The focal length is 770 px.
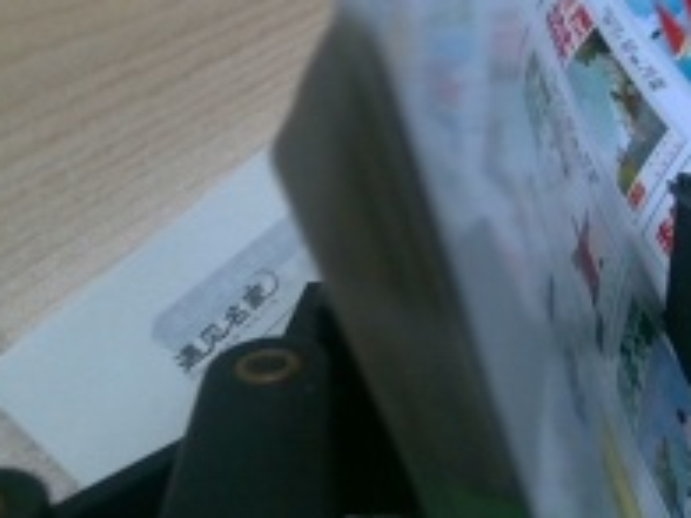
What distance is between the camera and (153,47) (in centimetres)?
13.3

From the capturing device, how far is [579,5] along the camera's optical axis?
11.4 centimetres

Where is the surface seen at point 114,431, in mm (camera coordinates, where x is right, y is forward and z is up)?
(-32, 118, -24)

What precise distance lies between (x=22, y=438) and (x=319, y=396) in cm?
6.6

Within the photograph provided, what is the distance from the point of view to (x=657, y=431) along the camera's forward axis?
0.09 m

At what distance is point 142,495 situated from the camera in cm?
7.0

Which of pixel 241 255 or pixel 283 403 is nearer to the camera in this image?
pixel 283 403

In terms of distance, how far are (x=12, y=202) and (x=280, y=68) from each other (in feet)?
0.15

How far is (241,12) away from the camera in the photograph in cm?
13.7

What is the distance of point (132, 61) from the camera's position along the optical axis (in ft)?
0.43

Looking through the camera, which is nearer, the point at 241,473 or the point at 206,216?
the point at 241,473

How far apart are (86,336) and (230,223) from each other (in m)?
0.03

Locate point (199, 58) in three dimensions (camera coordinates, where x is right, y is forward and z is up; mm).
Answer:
(-24, 134, 34)

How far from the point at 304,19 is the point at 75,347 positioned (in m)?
0.07

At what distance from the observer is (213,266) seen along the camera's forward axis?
125 mm

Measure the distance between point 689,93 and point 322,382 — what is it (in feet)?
0.30

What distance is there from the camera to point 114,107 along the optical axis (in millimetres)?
130

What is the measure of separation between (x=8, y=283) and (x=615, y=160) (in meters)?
0.09

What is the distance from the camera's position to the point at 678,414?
95 millimetres

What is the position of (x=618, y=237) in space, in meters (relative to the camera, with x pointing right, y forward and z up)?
(0.037, 0.100, 0.003)
